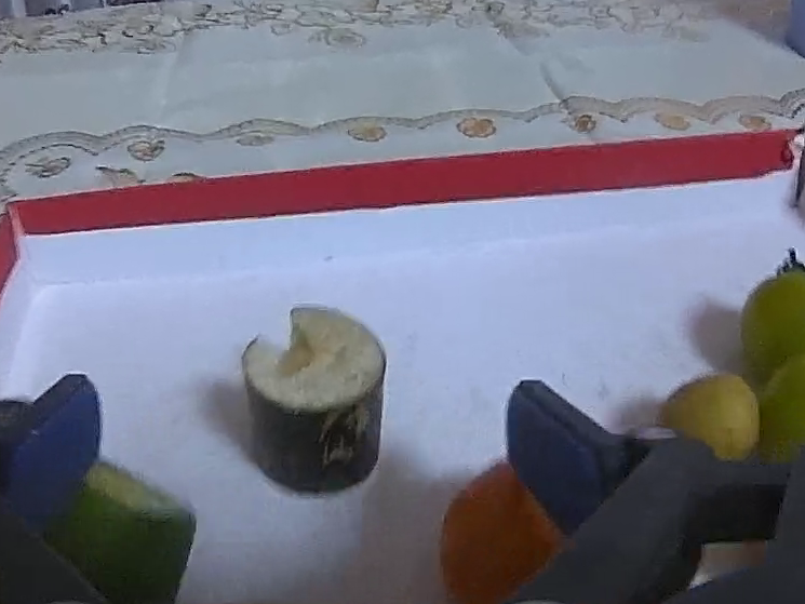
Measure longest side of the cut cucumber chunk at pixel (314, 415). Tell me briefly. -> Approximately 1.9 in.
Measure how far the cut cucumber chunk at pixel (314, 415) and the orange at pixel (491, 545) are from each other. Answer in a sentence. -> It comes to 2.0 in.
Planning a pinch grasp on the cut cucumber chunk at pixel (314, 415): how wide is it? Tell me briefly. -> Maybe 1.3 in.
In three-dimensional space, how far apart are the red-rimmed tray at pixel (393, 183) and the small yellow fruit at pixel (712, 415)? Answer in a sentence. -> That's roughly 5.3 in.
